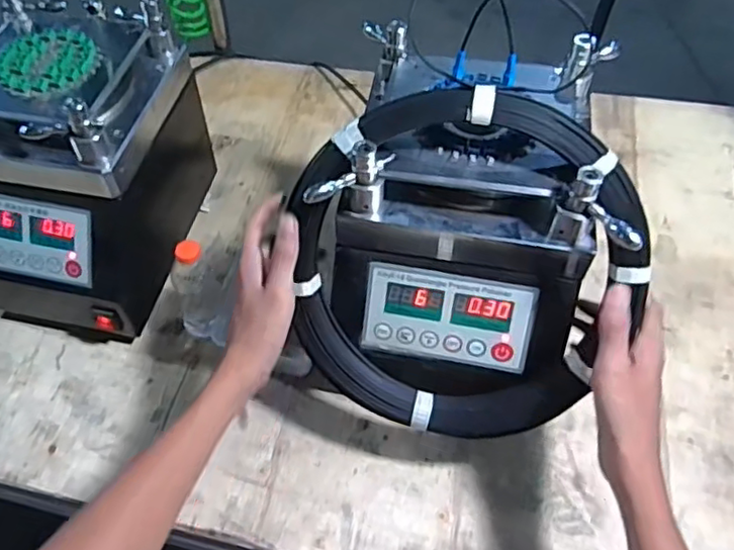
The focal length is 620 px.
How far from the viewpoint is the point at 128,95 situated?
65.0cm

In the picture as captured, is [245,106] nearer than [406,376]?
No

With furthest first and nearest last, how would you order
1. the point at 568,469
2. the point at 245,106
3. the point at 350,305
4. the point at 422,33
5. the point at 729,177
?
1. the point at 422,33
2. the point at 245,106
3. the point at 729,177
4. the point at 568,469
5. the point at 350,305

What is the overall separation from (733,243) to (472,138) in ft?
1.555

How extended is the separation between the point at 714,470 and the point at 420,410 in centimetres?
31.1

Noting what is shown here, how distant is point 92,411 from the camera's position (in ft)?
2.274

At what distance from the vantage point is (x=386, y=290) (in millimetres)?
593

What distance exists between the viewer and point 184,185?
805mm

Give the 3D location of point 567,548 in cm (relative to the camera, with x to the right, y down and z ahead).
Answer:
(18.7, 25.6, 62.2)

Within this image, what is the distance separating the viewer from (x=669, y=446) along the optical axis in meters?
0.677

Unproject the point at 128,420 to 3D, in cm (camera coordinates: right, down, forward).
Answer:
(-26.8, 16.3, 69.1)

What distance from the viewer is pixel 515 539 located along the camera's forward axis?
0.626 m

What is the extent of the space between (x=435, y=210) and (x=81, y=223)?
1.200 feet

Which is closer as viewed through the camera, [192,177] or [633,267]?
[633,267]

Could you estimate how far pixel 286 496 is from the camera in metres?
0.642

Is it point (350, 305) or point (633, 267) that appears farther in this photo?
point (350, 305)

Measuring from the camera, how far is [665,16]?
226.0 cm

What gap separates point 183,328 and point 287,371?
0.145 metres

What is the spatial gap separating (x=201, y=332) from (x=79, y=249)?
0.179 metres

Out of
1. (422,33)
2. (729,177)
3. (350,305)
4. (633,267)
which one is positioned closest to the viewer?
(633,267)

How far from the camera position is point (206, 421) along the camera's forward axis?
0.478 metres

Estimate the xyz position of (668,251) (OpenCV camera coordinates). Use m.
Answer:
(0.380, -0.032, 0.825)

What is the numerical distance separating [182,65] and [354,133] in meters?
0.297
